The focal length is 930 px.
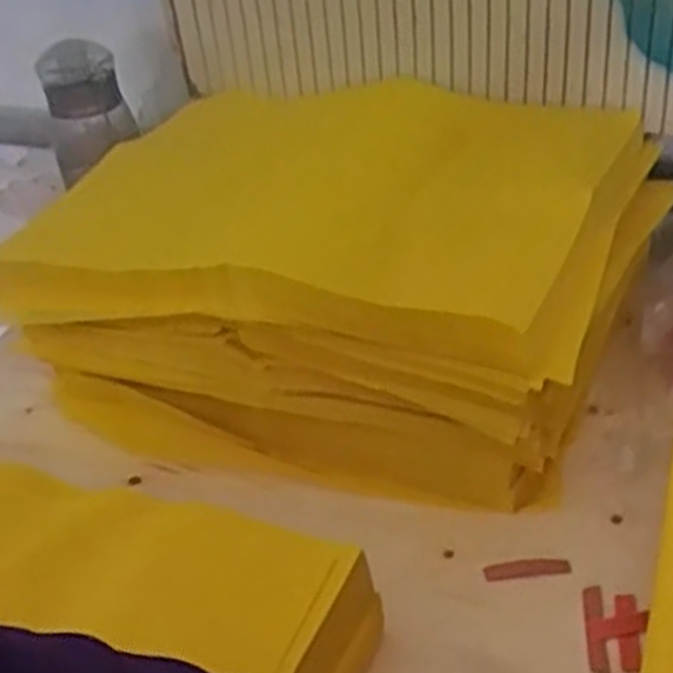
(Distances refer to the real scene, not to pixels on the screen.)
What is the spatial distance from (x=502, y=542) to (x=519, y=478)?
3.9 centimetres

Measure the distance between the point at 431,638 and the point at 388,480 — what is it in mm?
119

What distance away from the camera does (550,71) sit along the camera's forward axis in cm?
68.2

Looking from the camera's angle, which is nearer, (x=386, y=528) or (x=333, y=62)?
(x=386, y=528)

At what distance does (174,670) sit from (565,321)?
30.1 cm

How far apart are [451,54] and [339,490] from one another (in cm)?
34.1

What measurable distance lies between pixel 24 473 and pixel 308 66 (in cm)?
43.3

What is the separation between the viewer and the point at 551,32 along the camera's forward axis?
2.200 ft

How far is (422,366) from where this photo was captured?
50.4 centimetres

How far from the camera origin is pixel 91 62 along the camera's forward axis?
0.790 m

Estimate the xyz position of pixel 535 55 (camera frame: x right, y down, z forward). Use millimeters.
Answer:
(146, -204, 684)

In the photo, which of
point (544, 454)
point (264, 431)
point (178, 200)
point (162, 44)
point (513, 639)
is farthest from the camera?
point (162, 44)

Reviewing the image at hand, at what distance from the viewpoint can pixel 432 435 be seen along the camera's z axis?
21.28 inches

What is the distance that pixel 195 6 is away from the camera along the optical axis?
2.651 ft

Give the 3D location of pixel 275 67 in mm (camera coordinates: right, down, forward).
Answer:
(-51, -230, 822)

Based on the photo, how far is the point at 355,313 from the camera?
50.2 cm

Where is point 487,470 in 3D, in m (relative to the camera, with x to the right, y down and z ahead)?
(0.087, 0.077, 0.532)

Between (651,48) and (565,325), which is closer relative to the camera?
(565,325)

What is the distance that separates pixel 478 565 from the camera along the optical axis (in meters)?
0.513

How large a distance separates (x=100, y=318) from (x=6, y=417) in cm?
16.3

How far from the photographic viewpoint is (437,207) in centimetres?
60.6

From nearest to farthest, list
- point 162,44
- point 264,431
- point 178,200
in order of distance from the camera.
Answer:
1. point 264,431
2. point 178,200
3. point 162,44
